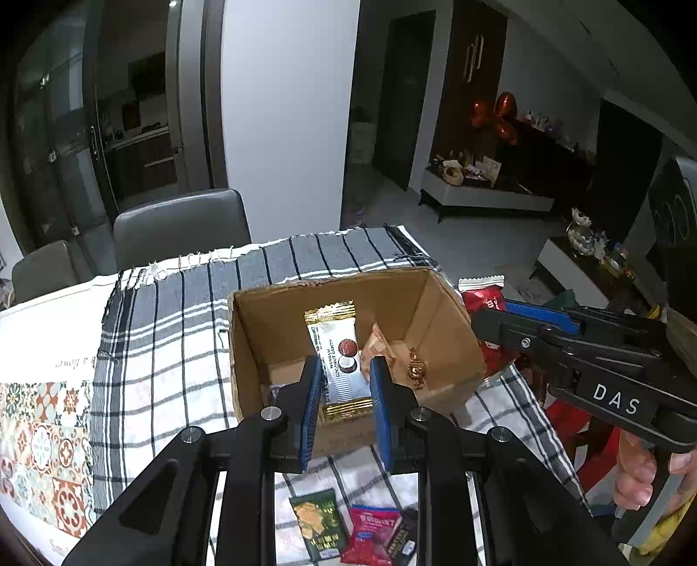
Q1. How far is the point at <462, 185> from me, looking through this camera?
A1. ~2.01 metres

Q2. Camera distance of the point at <546, 450>?
A2. ~0.27 metres

Q3. The point at <497, 184> nearer to the lens than the point at <372, 112>?
A3. Yes

